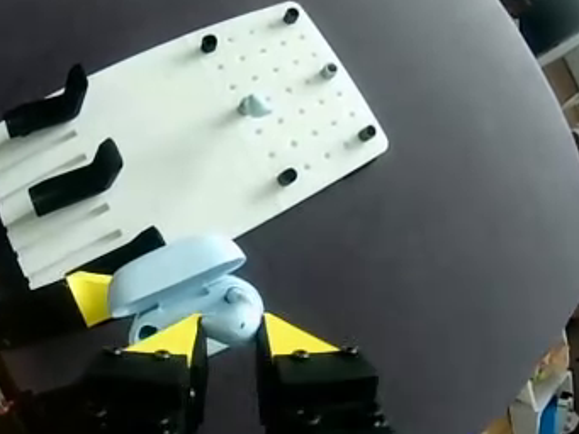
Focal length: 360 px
0.7 m: is the point at (x=503, y=267) farther than that from the camera?
No.

Say how far the point at (x=194, y=22) is from the small light blue earbud near (x=230, y=304). Report lengths in m.
Roughly 0.250 m.

The small light blue earbud near (x=230, y=304) — depth? Report lengths in m.
Roughly 0.111 m.

Tell which is farther away: the point at (x=194, y=22) or the point at (x=121, y=236).
The point at (x=194, y=22).

